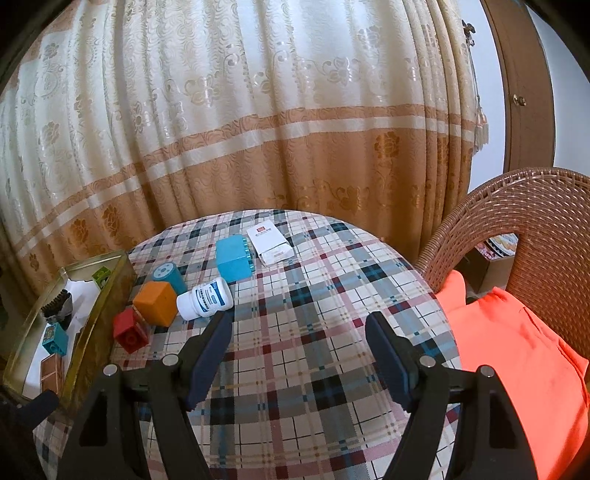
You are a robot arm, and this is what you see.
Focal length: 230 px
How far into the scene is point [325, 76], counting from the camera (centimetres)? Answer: About 41.4 centimetres.
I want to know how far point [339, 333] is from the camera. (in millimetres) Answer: The depth is 181 millimetres.
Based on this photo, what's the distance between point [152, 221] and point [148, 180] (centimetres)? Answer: The distance is about 10.4 centimetres.
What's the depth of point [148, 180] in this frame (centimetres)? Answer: Approximately 43.7 centimetres.
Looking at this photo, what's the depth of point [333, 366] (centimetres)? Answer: The camera is 15.7 centimetres from point [333, 366].
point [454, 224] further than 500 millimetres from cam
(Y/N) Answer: N
